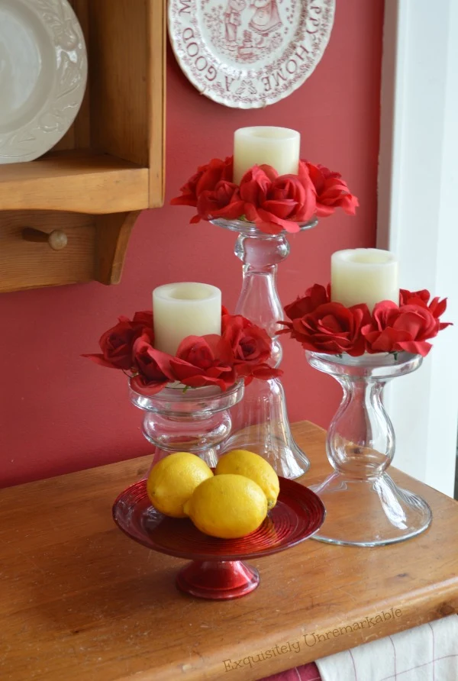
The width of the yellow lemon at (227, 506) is 6 centimeters.
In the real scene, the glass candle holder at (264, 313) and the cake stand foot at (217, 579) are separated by 34 centimeters, point to point.
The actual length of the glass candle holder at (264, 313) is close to 30 centimeters.
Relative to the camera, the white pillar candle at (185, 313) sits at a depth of 140 centimeters.
